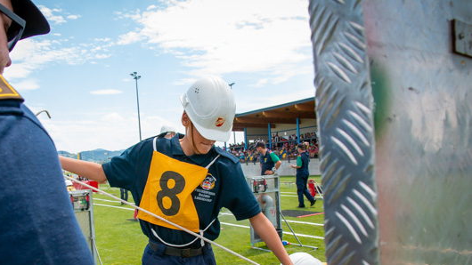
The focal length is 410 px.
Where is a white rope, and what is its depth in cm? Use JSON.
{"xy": [188, 231], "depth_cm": 145.1}
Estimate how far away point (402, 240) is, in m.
0.717
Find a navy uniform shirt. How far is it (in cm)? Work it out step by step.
Position in the image: (203, 195)
Edges: (103, 164), (258, 205)
Apparent size = √((258 − 103)² + (205 − 164)²) = 160 px
True size ≈ 68.6 cm
Distance from the camera = focal length × true size ÷ apparent size = 410 × 68.6 ÷ 160 = 175.8 cm
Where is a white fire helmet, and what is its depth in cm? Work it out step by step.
Position in the image: (210, 108)
Edges: (200, 77), (221, 141)
Apparent size = √((221 − 200)² + (141 − 77)²) = 67 px
True size ≈ 28.6 cm
Distance from the camera = focal length × true size ÷ apparent size = 410 × 28.6 ÷ 67 = 175.0 cm
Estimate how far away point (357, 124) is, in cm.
68.2
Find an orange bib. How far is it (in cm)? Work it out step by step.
Position in the image: (172, 192)
Edges: (171, 157), (172, 228)
Apparent size = √((172 − 171)² + (228 − 157)²) = 71 px
True size ≈ 29.9 cm
Distance from the camera = focal length × true size ÷ apparent size = 410 × 29.9 ÷ 71 = 172.7 cm
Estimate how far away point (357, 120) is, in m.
0.681
